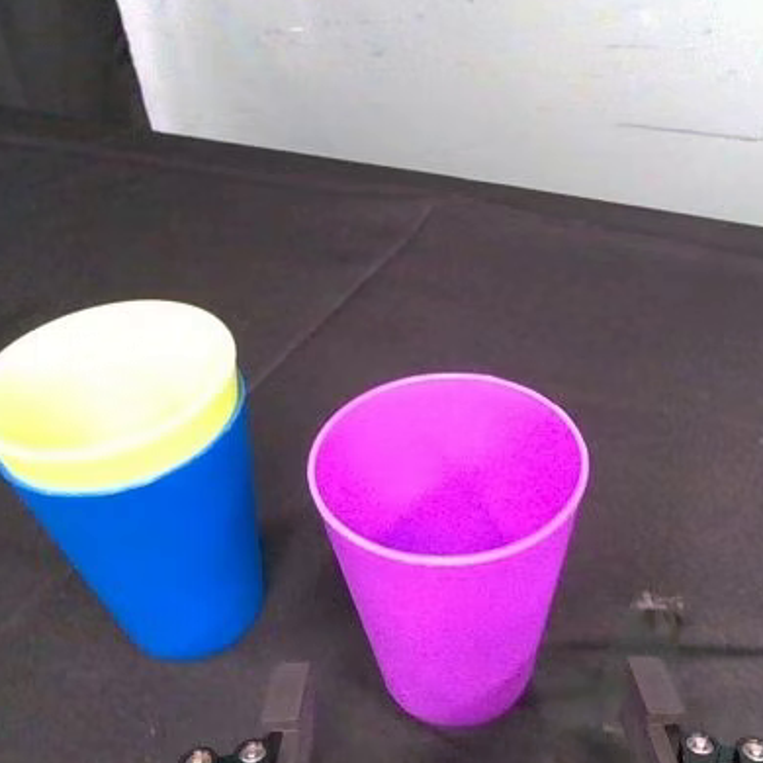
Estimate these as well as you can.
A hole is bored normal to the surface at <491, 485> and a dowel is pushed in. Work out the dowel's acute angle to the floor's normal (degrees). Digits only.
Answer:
85
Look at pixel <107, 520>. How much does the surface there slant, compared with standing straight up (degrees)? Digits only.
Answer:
7
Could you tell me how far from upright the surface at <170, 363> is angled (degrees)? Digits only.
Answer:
8
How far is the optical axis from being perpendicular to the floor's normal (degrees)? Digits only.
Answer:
37
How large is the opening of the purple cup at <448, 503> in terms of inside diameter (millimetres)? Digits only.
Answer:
59
